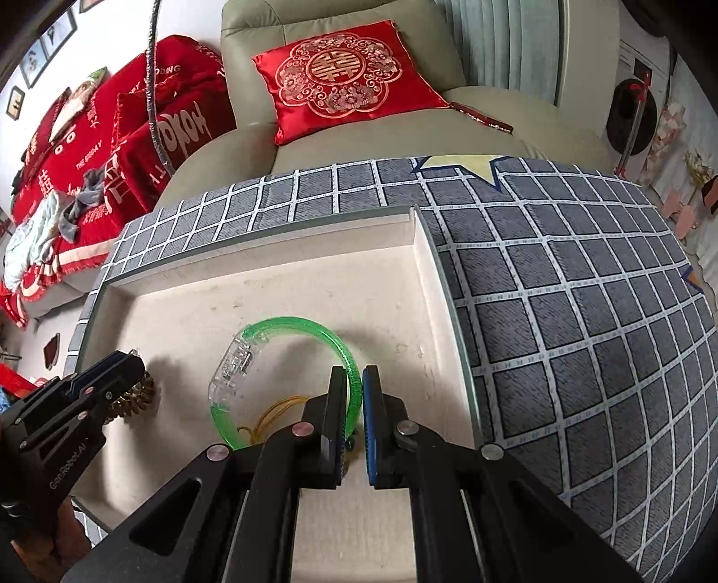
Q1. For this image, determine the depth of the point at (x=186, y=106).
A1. about 64.7 centimeters

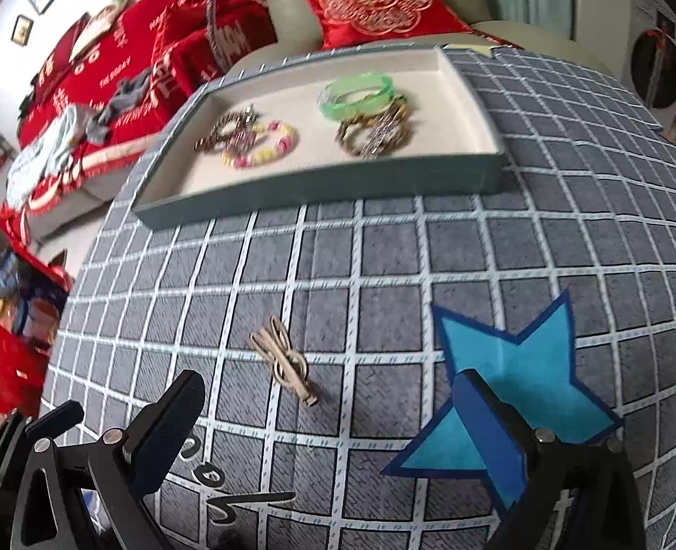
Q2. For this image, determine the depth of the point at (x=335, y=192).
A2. about 18.8 centimeters

